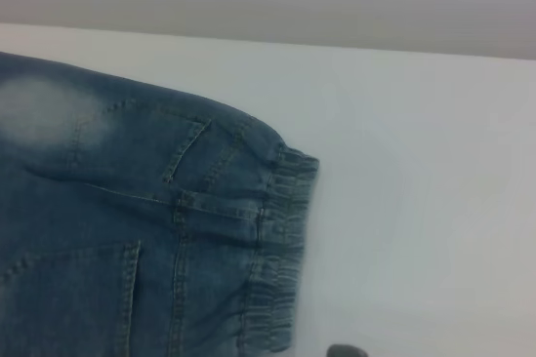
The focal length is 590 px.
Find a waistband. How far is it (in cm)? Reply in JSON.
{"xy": [277, 252], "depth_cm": 51.6}
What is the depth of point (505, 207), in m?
0.547
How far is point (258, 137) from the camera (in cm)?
59.7
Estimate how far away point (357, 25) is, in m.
0.757
